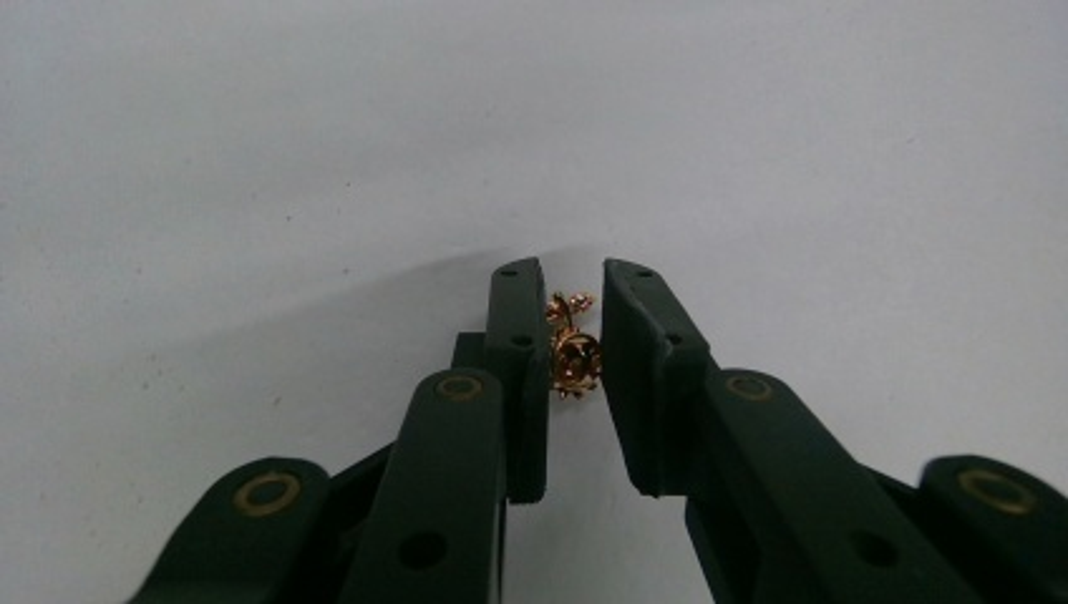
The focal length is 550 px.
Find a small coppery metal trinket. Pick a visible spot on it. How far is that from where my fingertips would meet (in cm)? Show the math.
Where the fingertips would meet: at (583, 312), depth: about 11.2 cm
Small coppery metal trinket: at (575, 346), depth: about 10.4 cm
Forward = object depth - fingertip depth = 10.4 - 11.2 = -0.8 cm
Right of the fingertips: about -0.2 cm
Down from the fingertips: about 0.6 cm
Distance = sqrt(forward^2 + right^2 + down^2) = sqrt((-0.8)^2 + (-0.2)^2 + 0.6^2) = 1.0 cm
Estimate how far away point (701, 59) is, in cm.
13.3
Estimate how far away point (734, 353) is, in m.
0.13
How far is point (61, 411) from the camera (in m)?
0.10
